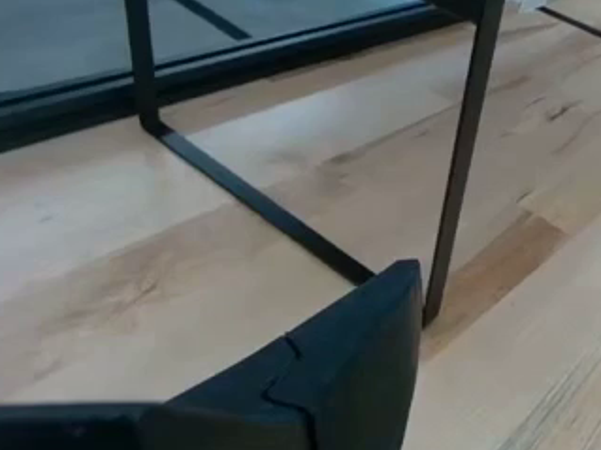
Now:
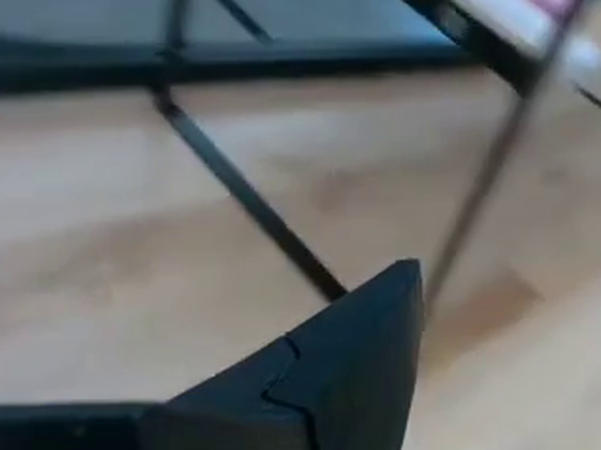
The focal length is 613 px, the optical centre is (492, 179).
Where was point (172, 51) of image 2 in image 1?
[146, 72]
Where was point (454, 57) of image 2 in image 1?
[430, 15]
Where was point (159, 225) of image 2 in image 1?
[171, 243]
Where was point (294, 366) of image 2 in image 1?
on the gripper
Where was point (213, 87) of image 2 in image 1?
[198, 99]
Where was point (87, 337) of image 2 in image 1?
[123, 364]
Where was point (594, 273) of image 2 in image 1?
out of view
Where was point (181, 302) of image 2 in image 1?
[207, 312]
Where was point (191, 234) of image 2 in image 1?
[204, 245]
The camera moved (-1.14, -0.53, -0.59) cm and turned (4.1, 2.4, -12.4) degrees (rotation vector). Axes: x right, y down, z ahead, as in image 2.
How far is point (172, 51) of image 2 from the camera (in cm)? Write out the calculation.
Match in image 1: (146, 72)
Lens distortion: small
Without the rotation = (146, 72) rotated by (-4.1, -2.4, 12.4) degrees = (144, 39)
Disparity in x = 144 - 172 = -28 px
Pixels from centre = 144 - 492 = -348 px
Depth = (focal length * move right - pixels from centre * move ahead) / disparity = (613 * (-1.14) - (-348) * (-0.59)) / (-28) = (-698.82 - 205.32) / (-28) = -904.14 / (-28) = 32.3 cm
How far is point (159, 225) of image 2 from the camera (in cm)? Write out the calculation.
Match in image 1: (171, 243)
Lens distortion: small
Without the rotation = (171, 243) rotated by (-4.1, -2.4, 12.4) degrees = (124, 214)
Disparity in x = 124 - 159 = -35 px
Pixels from centre = 124 - 492 = -368 px
Depth = (focal length * move right - pixels from centre * move ahead) / disparity = (613 * (-1.14) - (-368) * (-0.59)) / (-35) = (-698.82 - 217.12) / (-35) = -915.94 / (-35) = 26.2 cm
